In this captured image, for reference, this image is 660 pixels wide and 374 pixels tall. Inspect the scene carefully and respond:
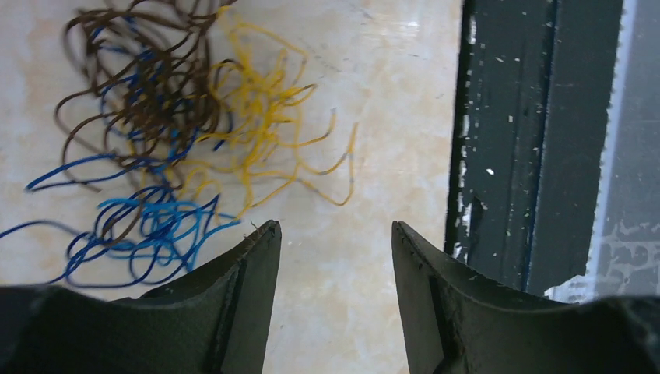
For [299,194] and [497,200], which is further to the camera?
[497,200]

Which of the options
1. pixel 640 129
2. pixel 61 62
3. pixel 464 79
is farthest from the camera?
pixel 640 129

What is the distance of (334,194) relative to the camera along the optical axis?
22.8cm

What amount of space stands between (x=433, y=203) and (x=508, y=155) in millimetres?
67

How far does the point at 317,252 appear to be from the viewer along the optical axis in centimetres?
23.2

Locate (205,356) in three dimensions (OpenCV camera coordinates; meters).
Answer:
(-0.026, 0.033, 0.066)

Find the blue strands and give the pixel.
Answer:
(149, 226)

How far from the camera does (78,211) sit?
200mm

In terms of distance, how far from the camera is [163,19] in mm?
193

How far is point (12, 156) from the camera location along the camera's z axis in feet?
0.622

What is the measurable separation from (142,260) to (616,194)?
35.1 cm

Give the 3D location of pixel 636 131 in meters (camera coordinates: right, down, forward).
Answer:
(0.234, -0.043, 0.258)

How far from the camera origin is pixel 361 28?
0.705 feet

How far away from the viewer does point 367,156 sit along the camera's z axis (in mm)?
228

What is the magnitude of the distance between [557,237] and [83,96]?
0.338 metres

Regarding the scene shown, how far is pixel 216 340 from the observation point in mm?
72

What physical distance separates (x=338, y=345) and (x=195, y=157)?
165 millimetres

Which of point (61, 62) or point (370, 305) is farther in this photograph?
point (370, 305)
